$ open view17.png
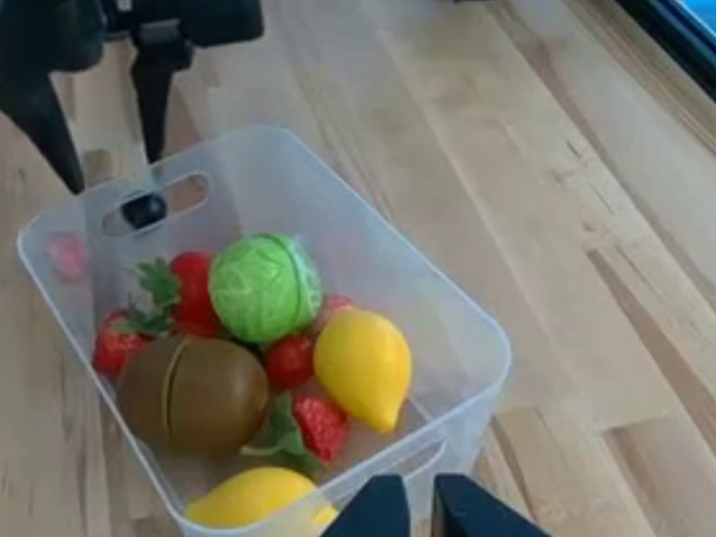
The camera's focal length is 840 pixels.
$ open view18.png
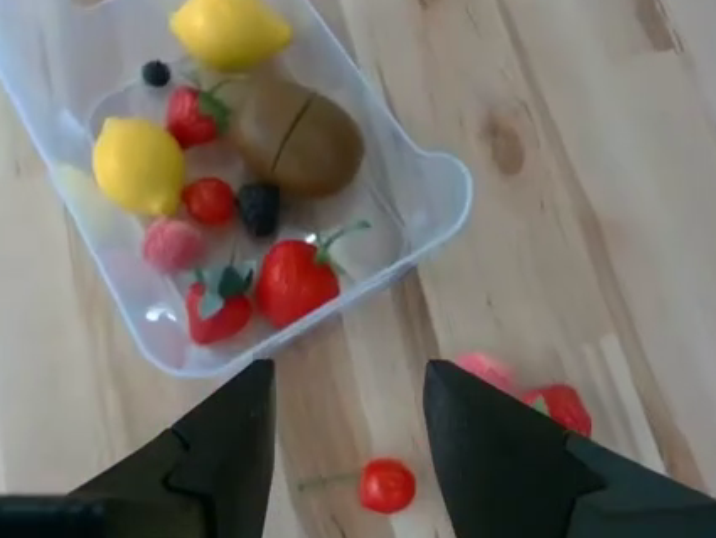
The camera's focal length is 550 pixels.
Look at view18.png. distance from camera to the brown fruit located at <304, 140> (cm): 25
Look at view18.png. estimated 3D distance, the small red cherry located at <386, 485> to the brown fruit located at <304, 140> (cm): 16
